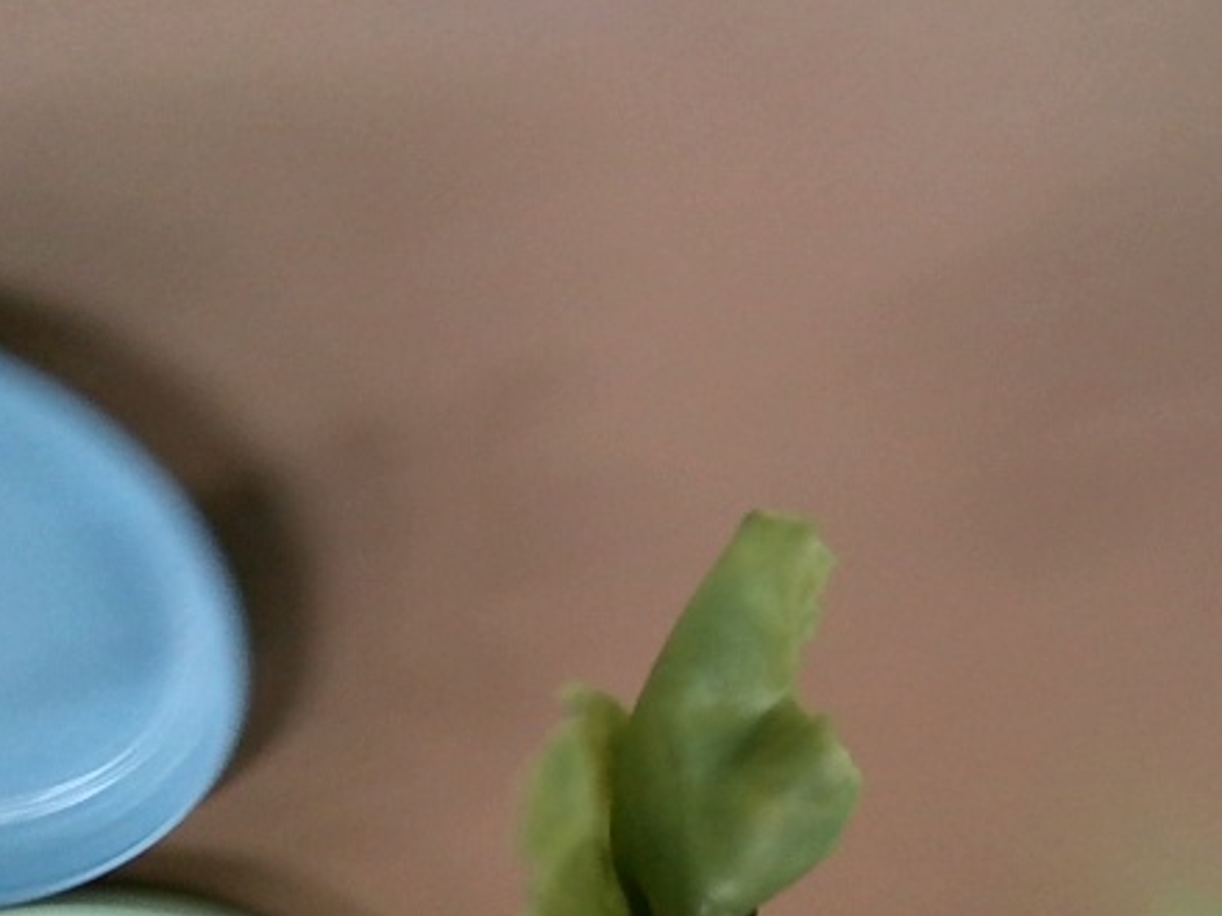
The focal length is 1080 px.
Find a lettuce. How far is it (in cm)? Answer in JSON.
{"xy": [680, 808], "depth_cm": 13.4}
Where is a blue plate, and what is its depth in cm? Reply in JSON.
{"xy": [45, 608], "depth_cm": 31.5}
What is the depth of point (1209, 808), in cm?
45.7
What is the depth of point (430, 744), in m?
0.373
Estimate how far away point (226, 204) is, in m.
0.277
